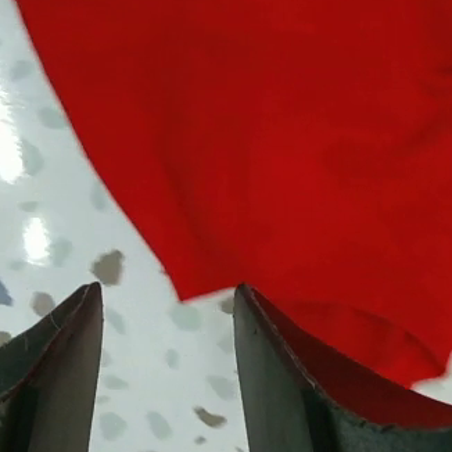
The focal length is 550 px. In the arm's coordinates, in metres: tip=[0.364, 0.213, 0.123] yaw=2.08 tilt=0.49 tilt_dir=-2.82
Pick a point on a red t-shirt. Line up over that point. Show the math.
Red t-shirt: at (314, 85)
Spot straight below the gripper: (145, 183)
Error right in the picture ≈ 0.072 m
Error up in the picture ≈ 0.042 m
Picture right, in the arm's axes = (cos(yaw), sin(yaw)) = (cos(2.08), sin(2.08)) = (-0.487, 0.873)
Picture up, in the arm's axes = (-sin(yaw), cos(yaw)) = (-0.873, -0.487)
Move = error right × picture right + error up × picture up = 0.072 × (-0.487, 0.873) + 0.042 × (-0.873, -0.487) = (-0.072, 0.042) m
Goal = tip + move = (0.364, 0.213) + (-0.072, 0.042) = (0.292, 0.255) m
Length of the move = √((-0.072)² + 0.042²) = 0.083 m
Lined up before the move (within 0.02 m)? 0.083 ≥ 0.02, so no
